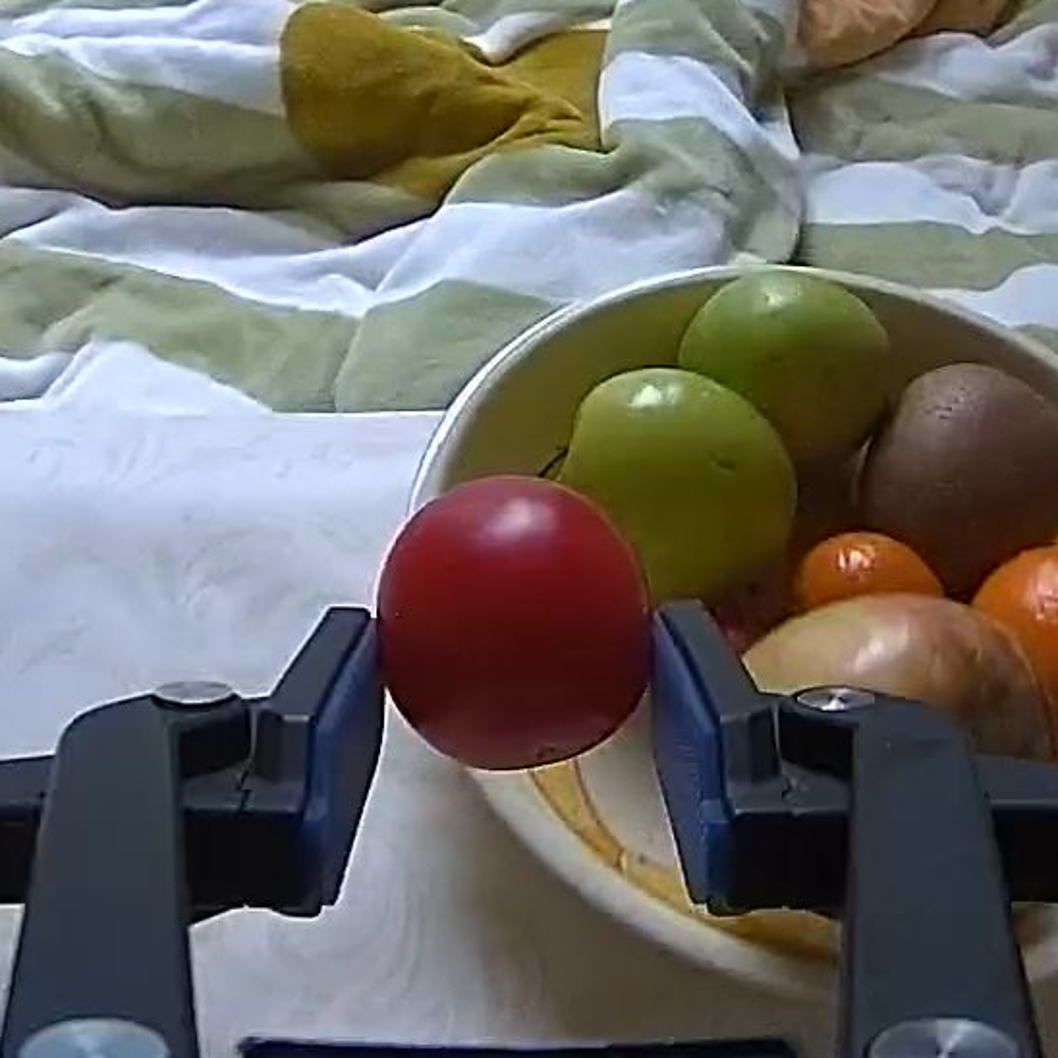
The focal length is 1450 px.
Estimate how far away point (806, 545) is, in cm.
32.9
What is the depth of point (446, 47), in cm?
72.4
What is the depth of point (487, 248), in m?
0.605
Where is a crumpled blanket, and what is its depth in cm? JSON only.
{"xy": [58, 51], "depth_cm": 69.6}
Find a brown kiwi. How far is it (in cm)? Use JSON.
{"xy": [975, 446], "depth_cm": 31.7}
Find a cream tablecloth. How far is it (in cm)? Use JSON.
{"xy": [58, 572], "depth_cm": 31.6}
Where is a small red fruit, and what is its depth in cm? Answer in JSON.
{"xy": [516, 620], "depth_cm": 13.4}
